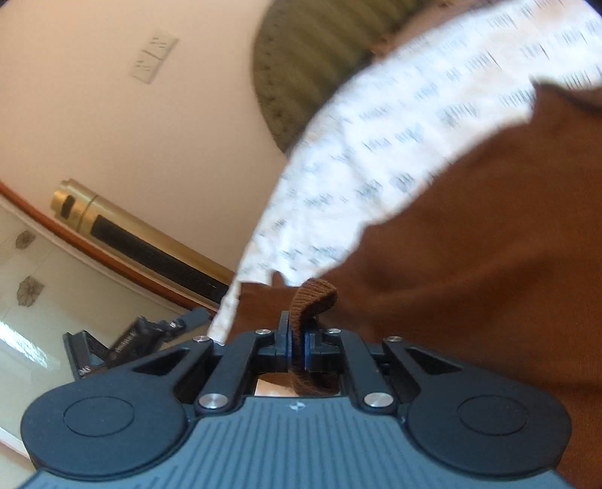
how far away is the point at (193, 169) from the camera in this shot
Measure in centimetres. Digits only.
81.9

Which is the far one, the point at (321, 149) or the point at (306, 324)?
point at (321, 149)

What is the depth value of the point at (140, 40) (centimetres)? Digits only.
57.6

The point at (264, 182) from the point at (306, 324), distance (centimetres)? Digits only.
81.1

Report the point-to-point distance between the point at (93, 328) and the point at (321, 149). Measure in centimetres. Digits only.
91.6

At what distance from the camera does the point at (264, 182) appear (centimetres)? Digits only.
87.7

Say how far the point at (140, 40) is from the point at (504, 97). Measure in centimetres. Digits only.
94.5

